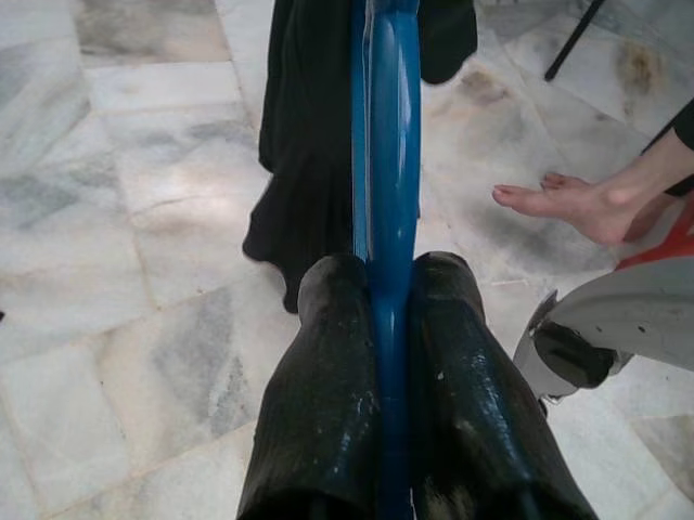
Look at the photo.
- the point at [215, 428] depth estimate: 734 mm
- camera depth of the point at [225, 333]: 786 mm
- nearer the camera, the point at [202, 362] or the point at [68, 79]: the point at [202, 362]
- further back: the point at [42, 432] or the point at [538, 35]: the point at [538, 35]
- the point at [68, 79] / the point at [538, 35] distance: 1121 mm
